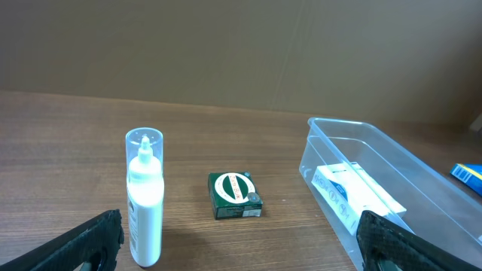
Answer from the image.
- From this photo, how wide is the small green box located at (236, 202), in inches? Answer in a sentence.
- The small green box located at (236, 202) is approximately 2.5 inches in width.
